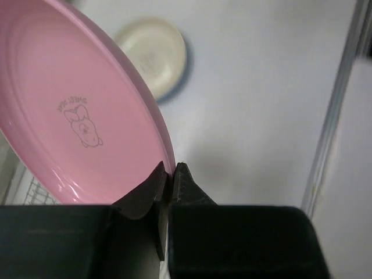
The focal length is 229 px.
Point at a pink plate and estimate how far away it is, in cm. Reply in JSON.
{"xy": [75, 110], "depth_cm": 17.4}
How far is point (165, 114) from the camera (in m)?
0.52
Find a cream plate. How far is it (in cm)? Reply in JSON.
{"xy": [152, 53], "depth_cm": 55.1}
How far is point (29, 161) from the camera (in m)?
0.21
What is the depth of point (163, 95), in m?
0.52
